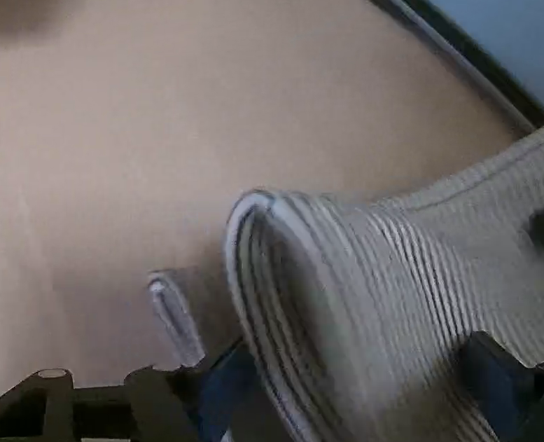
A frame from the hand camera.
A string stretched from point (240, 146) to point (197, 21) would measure 0.13 meters.
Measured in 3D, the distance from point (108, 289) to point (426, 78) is 0.32 meters.
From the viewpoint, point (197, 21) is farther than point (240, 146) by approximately 0.07 meters.
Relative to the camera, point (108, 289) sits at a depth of 0.19 meters.
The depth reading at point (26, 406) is 0.08 meters.
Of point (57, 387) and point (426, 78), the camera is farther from point (426, 78).
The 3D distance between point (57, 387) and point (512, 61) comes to 0.40 meters.
